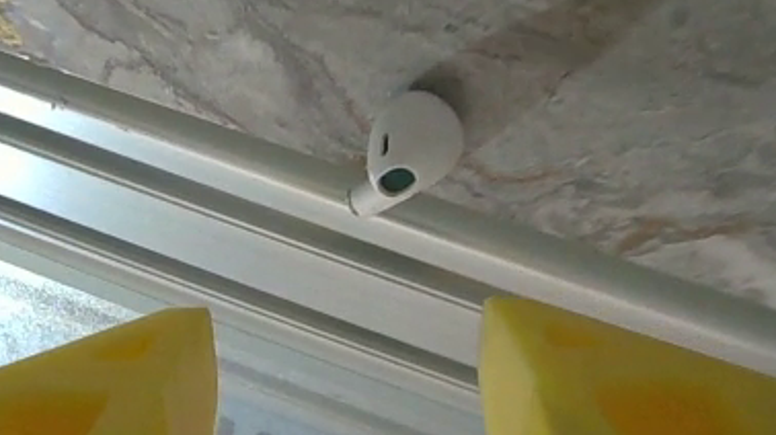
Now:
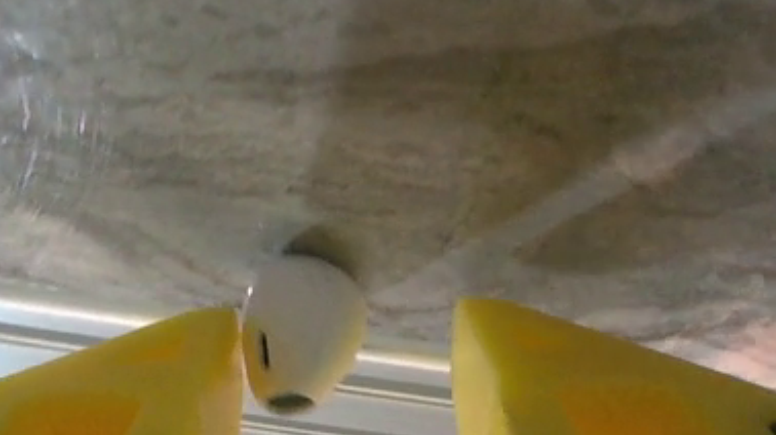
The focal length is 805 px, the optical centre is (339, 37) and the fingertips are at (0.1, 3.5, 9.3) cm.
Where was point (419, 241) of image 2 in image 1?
[531, 92]
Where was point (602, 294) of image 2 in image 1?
[664, 169]
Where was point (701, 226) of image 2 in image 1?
[746, 96]
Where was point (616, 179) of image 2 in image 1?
[686, 37]
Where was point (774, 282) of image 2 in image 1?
out of view
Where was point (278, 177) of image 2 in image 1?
[441, 13]
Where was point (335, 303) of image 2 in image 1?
[440, 149]
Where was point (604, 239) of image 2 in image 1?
[672, 102]
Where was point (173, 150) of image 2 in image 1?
out of view
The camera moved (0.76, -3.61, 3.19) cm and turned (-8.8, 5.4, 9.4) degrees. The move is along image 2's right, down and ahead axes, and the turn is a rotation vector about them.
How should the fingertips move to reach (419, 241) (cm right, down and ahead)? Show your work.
Same point in image 1: (531, 92)
Lens distortion: small
Without the rotation = (531, 92) rotated by (8.8, -5.4, -9.4) degrees = (449, -57)
Disparity in y = -57 − 241 = -298 px
Pixels from centre = -57 − 37 = -94 px
Depth = (focal length × move down − pixels from centre × move ahead) ÷ disparity = (805 × (-3.61) − (-94) × 3.19) ÷ (-298) = (-2906.05 − (-299.86)) ÷ (-298) = -2606.19 ÷ (-298) = 8.7 cm
Right of the camera = (x − centre x) × depth ÷ focal length = (419 − 339) × 8.7 ÷ 805 = 0.9 cm
Down from the camera = (y − centre y) × depth ÷ focal length = (241 − 37) × 8.7 ÷ 805 = 2.2 cm
From the fingertips = (right, down, depth) − fingertips = (0.9, 2.2, 8.7) − (0.1, 3.5, 9.3) = (0.8, -1.3, -0.6) cm
Between the fingers? maybe
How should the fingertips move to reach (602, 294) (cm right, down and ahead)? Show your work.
Same point in image 1: (664, 169)
Lens distortion: small
Without the rotation = (664, 169) rotated by (8.8, -5.4, -9.4) degrees = (583, -4)
Disparity in y = -4 − 294 = -298 px
Pixels from centre = -4 − 37 = -41 px
Depth = (focal length × move down − pixels from centre × move ahead) ÷ disparity = (805 × (-3.61) − (-41) × 3.19) ÷ (-298) = (-2906.05 − (-130.79)) ÷ (-298) = -2775.26 ÷ (-298) = 9.3 cm
Right of the camera = (x − centre x) × depth ÷ focal length = (602 − 339) × 9.3 ÷ 805 = 3.0 cm
Down from the camera = (y − centre y) × depth ÷ focal length = (294 − 37) × 9.3 ÷ 805 = 3.0 cm
From the fingertips = (right, down, depth) − fingertips = (3.0, 3.0, 9.3) − (0.1, 3.5, 9.3) = (2.9, -0.5, 0.0) cm
Between the fingers? maybe
